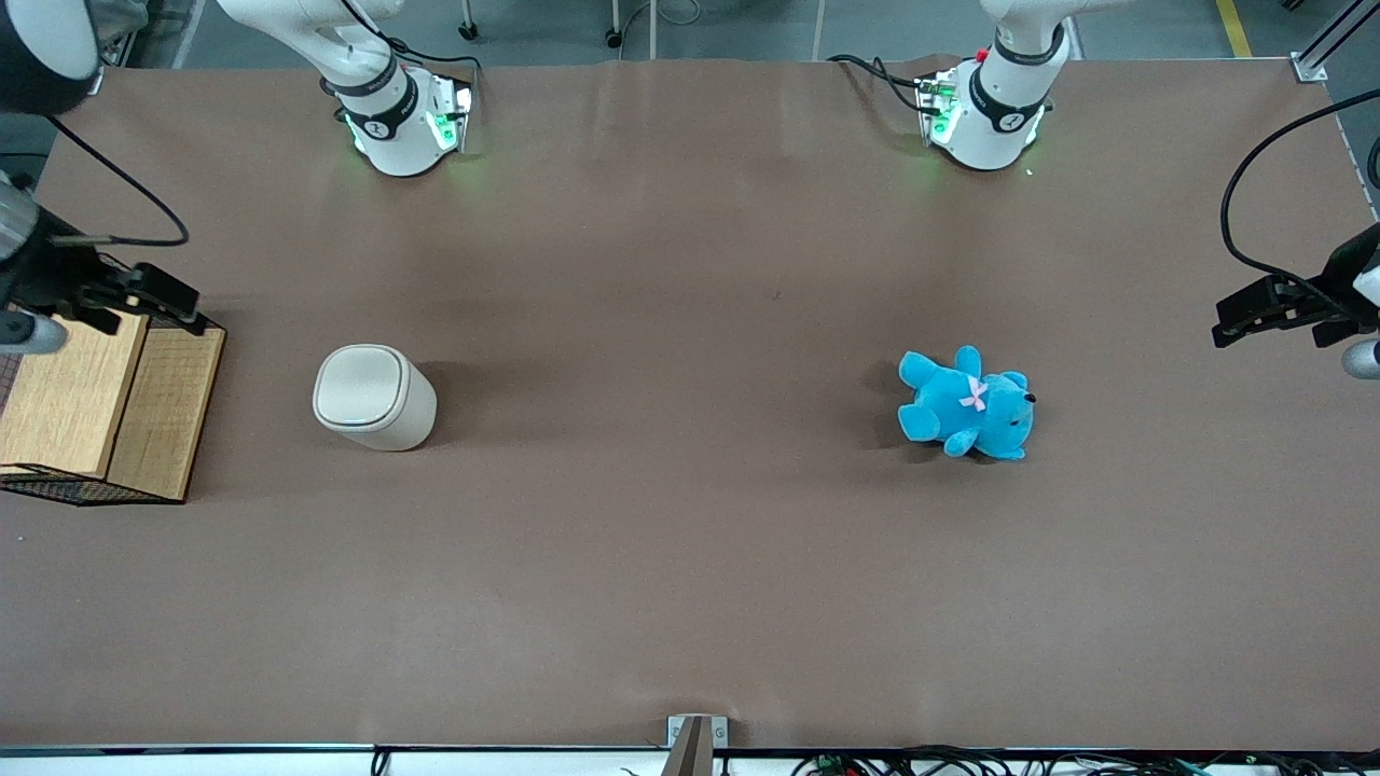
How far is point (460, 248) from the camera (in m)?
1.238
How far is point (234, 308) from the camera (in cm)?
120.9
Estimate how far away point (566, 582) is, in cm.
103.9
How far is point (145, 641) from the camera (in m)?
1.016
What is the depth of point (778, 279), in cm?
120.7
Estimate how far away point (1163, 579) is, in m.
1.022
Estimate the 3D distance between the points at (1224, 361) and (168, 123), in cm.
190.5
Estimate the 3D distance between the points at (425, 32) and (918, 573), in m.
2.416
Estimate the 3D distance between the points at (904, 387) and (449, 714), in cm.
82.4
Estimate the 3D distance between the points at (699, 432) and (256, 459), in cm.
69.6
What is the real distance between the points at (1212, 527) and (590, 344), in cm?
98.4
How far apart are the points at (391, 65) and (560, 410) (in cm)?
60.4
